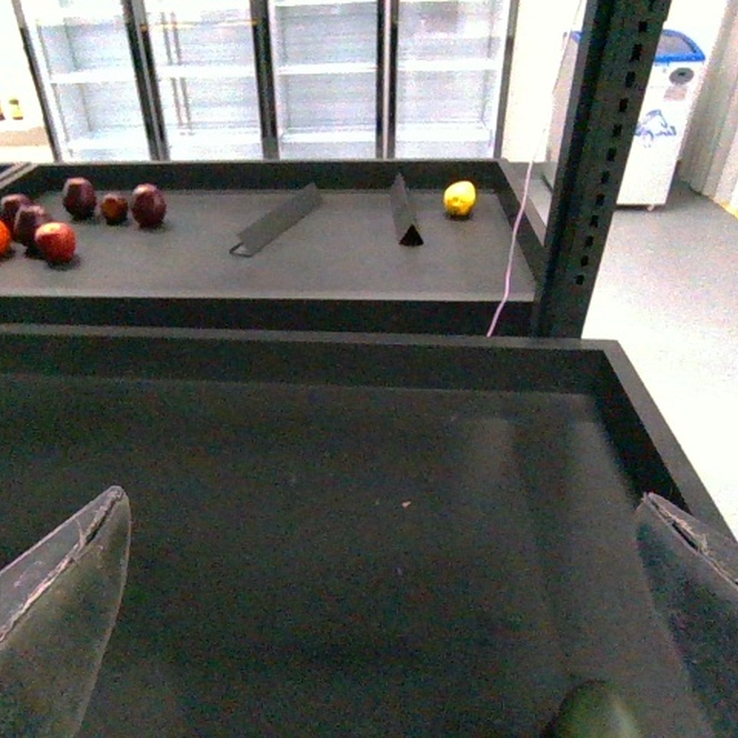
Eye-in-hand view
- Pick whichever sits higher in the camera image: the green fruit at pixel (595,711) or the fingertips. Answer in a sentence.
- In the camera image, the fingertips appear higher than the green fruit at pixel (595,711).
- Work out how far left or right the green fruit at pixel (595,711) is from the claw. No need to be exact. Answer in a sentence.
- The TCP must translate sideways to align with the green fruit at pixel (595,711), by 17 cm right.
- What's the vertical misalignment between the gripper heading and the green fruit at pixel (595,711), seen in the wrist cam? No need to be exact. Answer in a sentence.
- The gripper's vertical error to the green fruit at pixel (595,711), expressed in its own frame, is 34 cm down.
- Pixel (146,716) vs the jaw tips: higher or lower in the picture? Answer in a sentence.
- Pixel (146,716) is lower in the picture.
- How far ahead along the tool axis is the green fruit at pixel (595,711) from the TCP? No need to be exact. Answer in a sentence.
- In the gripper's forward direction, the gap from the tips to the green fruit at pixel (595,711) measures 17 cm.
